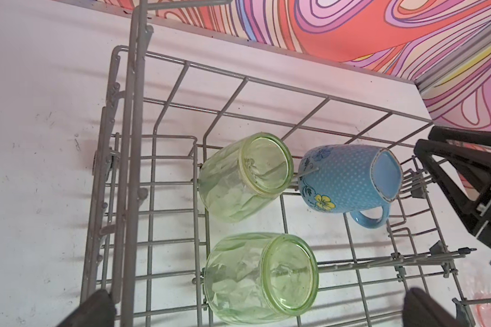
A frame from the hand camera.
**Would you mind estimating how wide the blue mug at pixel column 345, row 179 is (cm)?**
8.0

**The blue mug at pixel column 345, row 179 length (cm)?**
11.7

**Find the distance between the blue mug at pixel column 345, row 179 and the camera. [cm]**
34.2

